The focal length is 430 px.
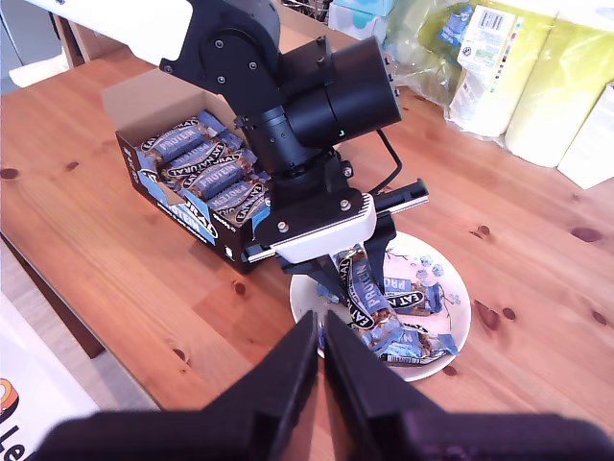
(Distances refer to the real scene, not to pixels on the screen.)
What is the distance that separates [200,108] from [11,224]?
0.29 metres

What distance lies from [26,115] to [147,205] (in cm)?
31.2

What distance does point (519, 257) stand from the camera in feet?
1.85

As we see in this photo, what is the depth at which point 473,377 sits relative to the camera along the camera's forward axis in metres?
0.45

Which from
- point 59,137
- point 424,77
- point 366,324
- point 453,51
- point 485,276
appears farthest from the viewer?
point 424,77

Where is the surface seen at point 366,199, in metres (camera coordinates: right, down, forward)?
(0.035, -0.022, 0.291)

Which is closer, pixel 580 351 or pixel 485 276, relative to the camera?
pixel 580 351

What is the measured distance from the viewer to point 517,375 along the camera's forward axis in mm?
456

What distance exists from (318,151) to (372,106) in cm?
5.4

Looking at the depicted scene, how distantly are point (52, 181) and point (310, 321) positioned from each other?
0.62 m

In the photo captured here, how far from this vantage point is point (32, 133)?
68.2 centimetres

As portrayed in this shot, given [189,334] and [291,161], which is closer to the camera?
[291,161]

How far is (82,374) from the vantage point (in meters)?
1.19

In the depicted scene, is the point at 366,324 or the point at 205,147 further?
the point at 205,147

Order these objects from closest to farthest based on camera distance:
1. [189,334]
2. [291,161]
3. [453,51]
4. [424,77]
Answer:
1. [291,161]
2. [189,334]
3. [453,51]
4. [424,77]

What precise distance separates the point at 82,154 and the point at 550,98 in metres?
0.69

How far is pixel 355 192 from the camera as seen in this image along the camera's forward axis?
0.975 ft

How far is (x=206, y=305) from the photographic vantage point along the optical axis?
19.39 inches

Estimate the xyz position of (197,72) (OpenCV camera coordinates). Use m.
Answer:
(-0.075, -0.103, 0.280)

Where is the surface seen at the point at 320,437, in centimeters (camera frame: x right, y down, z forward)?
(0.7, 19.1, 40.6)

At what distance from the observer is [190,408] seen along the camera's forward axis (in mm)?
417

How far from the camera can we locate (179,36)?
0.26 metres

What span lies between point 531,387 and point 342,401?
0.43 meters
